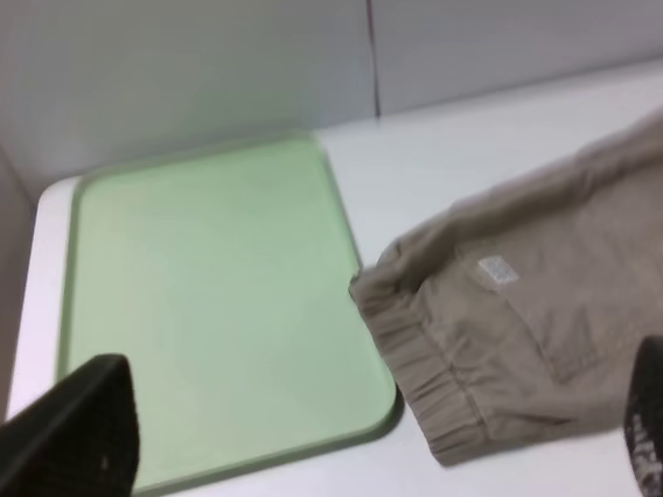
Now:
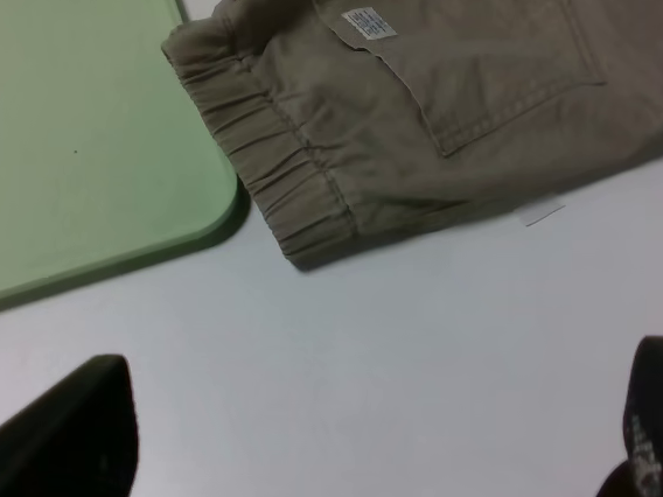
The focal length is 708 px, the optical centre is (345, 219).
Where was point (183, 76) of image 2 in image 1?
[362, 310]
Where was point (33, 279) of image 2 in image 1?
[244, 455]
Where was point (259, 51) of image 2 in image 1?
[415, 290]
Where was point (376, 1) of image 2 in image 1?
[504, 251]
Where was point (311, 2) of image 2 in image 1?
[454, 253]
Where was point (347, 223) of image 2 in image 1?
[481, 431]
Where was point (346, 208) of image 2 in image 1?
[480, 419]
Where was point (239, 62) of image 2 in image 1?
[401, 299]
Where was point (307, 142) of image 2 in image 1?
[451, 364]
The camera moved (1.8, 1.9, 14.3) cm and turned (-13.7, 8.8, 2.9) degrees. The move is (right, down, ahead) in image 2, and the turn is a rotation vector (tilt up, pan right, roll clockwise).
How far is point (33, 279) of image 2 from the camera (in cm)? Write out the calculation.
Same point in image 1: (244, 455)
Lens distortion: small
With the camera's turn undone = (244, 455) rotated by (13.7, -8.8, -2.9) degrees = (145, 289)
Disparity in x = 145 - 33 = 112 px
Pixels from centre = 145 - 345 = -200 px
Depth = (focal length × move right - pixels from centre × move ahead) / disparity = (708 × 1.8 - (-200) × 14.3) / 112 = (1274.4 - (-2860)) / 112 = 4134.4 / 112 = 36.9 cm
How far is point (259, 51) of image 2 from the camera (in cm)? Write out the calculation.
Same point in image 1: (415, 290)
Lens distortion: small
With the camera's turn undone = (415, 290) rotated by (13.7, -8.8, -2.9) degrees = (305, 119)
Disparity in y = 119 - 51 = 68 px
Pixels from centre = 119 - 219 = -100 px
Depth = (focal length × move down - pixels from centre × move ahead) / disparity = (708 × 1.9 - (-100) × 14.3) / 68 = (1345.2 - (-1430)) / 68 = 2775.2 / 68 = 40.8 cm
